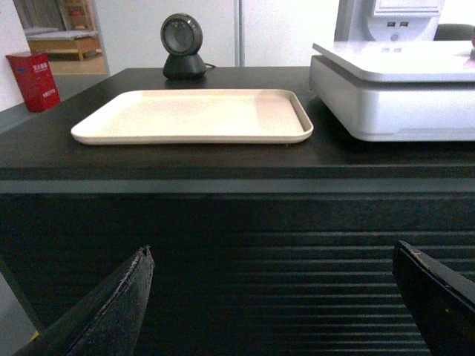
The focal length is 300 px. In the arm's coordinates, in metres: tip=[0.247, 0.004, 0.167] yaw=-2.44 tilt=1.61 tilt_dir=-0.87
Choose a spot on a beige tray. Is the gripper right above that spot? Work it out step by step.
Beige tray: at (194, 114)
Where the gripper would land: below the image
Gap right in the image ≈ -0.084 m
Gap up in the image ≈ 0.388 m
Image right, in the arm's axes = (cos(yaw), sin(yaw)) = (cos(-2.44), sin(-2.44)) = (-0.764, -0.645)
Image up, in the arm's axes = (-sin(yaw), cos(yaw)) = (0.645, -0.764)
Move = gap right * image right + gap up * image up = -0.084 * (-0.764, -0.645) + 0.388 * (0.645, -0.764) = (0.314, -0.242) m
Goal = tip + move = (0.247, 0.004) + (0.314, -0.242) = (0.561, -0.238) m
Distance to move = sqrt(0.314^2 + (-0.242)^2) = 0.396 m
Lined up (within 0.02 m)? 0.396 >= 0.02, so no
